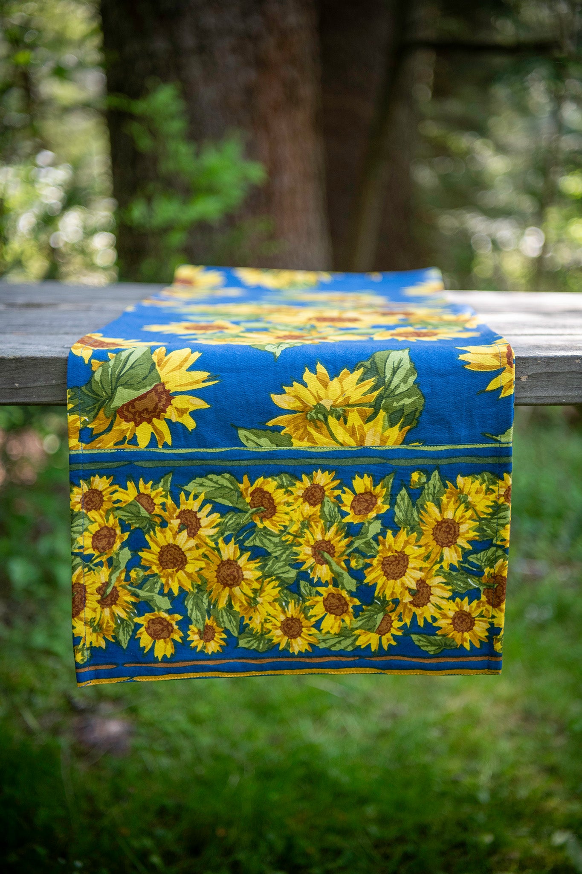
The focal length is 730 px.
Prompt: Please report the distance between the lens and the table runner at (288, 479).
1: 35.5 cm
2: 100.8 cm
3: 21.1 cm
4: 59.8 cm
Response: 4

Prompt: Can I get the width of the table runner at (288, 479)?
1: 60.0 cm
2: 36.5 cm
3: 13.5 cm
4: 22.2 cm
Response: 2

